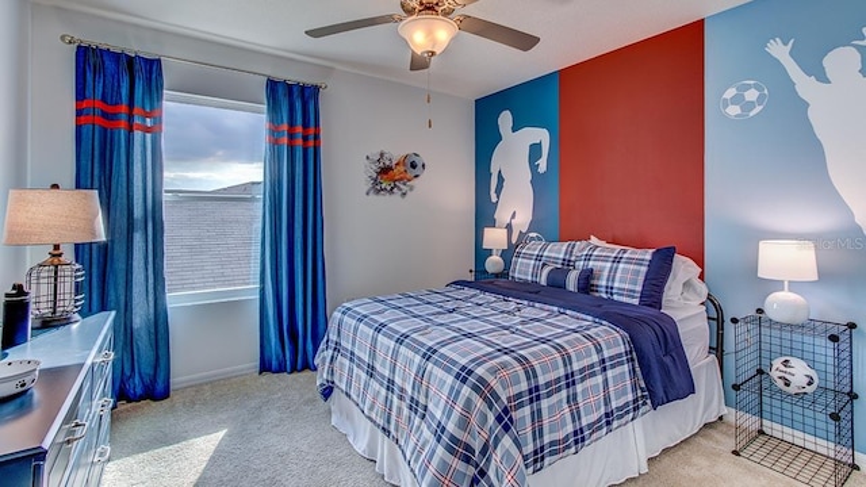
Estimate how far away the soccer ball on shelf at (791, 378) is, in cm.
231.6
